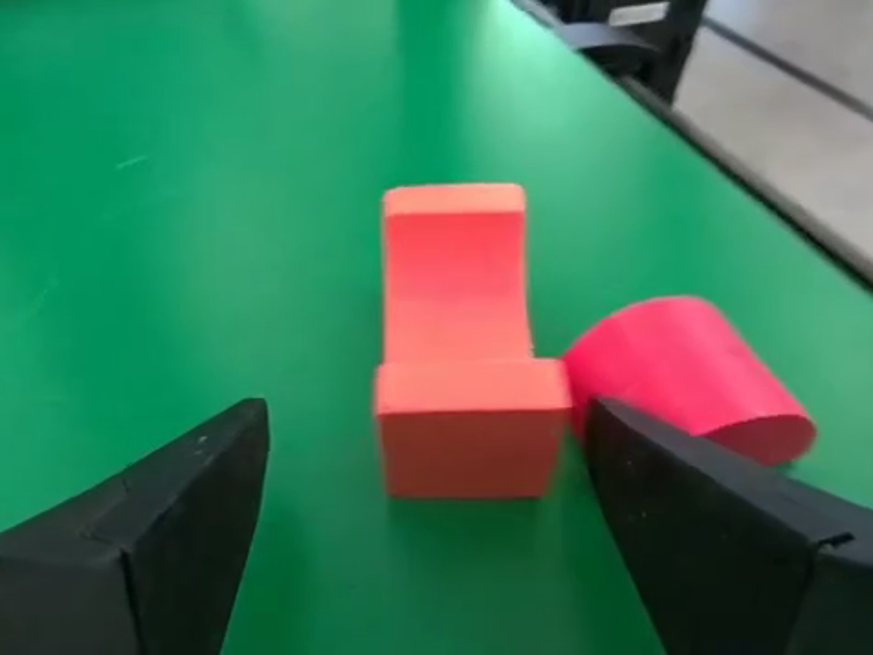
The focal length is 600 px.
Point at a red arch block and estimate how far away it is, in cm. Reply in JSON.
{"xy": [470, 399], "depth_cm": 9.0}
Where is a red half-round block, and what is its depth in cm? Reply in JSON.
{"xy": [663, 356], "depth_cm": 10.3}
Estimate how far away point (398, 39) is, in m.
0.26
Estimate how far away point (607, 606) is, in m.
0.10
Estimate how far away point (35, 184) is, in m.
0.20
